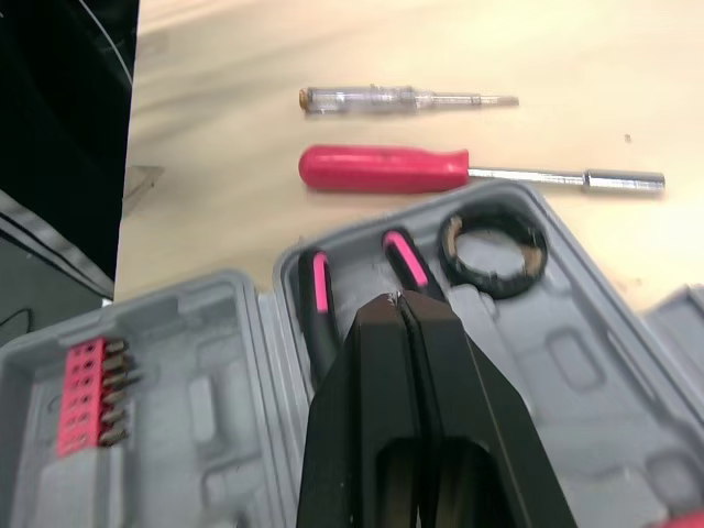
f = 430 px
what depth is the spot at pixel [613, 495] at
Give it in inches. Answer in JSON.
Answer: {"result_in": 5.1}
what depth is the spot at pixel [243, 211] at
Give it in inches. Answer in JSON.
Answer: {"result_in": 9.5}
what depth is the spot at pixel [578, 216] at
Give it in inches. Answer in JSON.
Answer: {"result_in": 8.1}
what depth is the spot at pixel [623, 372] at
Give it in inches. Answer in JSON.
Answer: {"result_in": 5.9}
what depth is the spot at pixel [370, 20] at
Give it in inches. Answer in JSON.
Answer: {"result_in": 13.2}
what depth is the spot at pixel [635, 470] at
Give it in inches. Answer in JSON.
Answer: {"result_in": 5.3}
